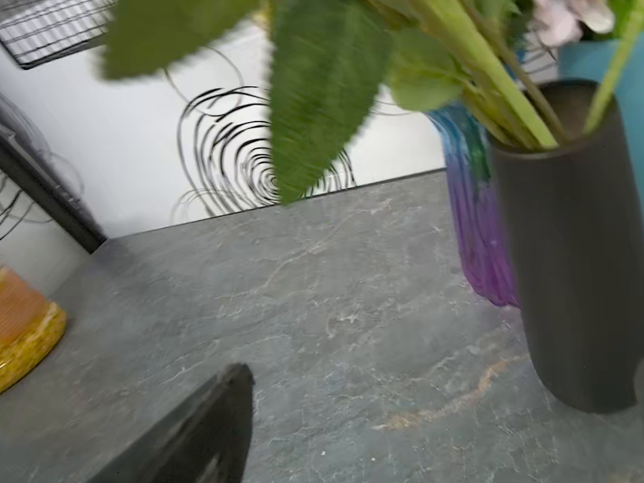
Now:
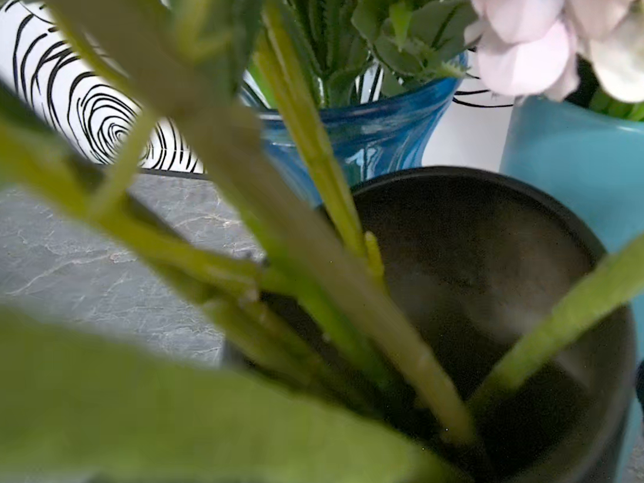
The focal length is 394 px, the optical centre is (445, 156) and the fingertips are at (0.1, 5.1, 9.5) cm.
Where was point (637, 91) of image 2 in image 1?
[607, 26]
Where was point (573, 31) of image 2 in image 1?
[574, 13]
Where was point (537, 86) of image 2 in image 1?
[566, 36]
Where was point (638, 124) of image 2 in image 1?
[617, 39]
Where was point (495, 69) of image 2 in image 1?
[547, 36]
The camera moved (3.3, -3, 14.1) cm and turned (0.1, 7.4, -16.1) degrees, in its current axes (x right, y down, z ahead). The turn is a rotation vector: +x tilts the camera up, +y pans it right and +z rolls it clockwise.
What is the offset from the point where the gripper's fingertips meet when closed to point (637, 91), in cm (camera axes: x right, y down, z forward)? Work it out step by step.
In image 1: (607, 26)
Lens distortion: small, but non-square pixels can throw off triangulation
Estimated depth ~ 9.0 cm
Right of the camera = (x - centre x) * depth / focal length = (637 - 445) * 9.0 / 394 = 4.4 cm
Down from the camera = (y - centre y) * depth / focal length = (91 - 156) * 9.0 / 394 = -1.5 cm
From the fingertips = (right, down, depth) - fingertips = (4.4, -1.5, 9.0) - (0.1, 5.1, 9.5) = (4.3, -6.6, -0.5) cm
Between the fingers? no
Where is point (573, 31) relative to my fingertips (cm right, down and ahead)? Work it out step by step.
In image 1: (574, 13)
Lens distortion: small, but non-square pixels can throw off triangulation
Estimated depth ~ 8.0 cm
Right of the camera = (x - centre x) * depth / focal length = (573 - 445) * 8.0 / 394 = 2.6 cm
Down from the camera = (y - centre y) * depth / focal length = (31 - 156) * 8.0 / 394 = -2.5 cm
From the fingertips = (right, down, depth) - fingertips = (2.6, -2.5, 8.0) - (0.1, 5.1, 9.5) = (2.5, -7.6, -1.5) cm
Between the fingers? no
